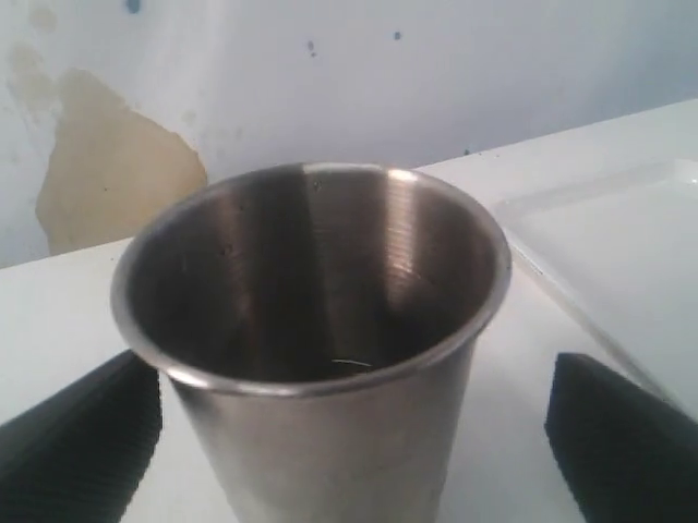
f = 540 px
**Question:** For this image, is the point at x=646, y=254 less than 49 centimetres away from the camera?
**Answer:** yes

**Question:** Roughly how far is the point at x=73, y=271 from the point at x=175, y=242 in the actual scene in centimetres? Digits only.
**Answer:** 23.1

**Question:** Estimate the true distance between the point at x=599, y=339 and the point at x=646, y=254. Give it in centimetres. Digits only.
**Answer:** 8.3

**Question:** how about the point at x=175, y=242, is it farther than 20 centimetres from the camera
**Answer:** no

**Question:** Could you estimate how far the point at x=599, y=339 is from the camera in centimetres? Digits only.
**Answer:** 26.0

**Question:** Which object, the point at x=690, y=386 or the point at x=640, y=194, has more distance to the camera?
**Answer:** point at x=640, y=194

